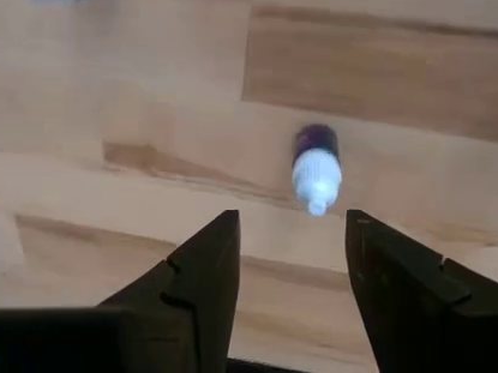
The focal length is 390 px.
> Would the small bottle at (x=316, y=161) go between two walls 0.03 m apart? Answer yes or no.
Yes.
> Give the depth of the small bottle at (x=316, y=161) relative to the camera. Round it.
In this image, the depth of the small bottle at (x=316, y=161) is roughly 0.14 m.
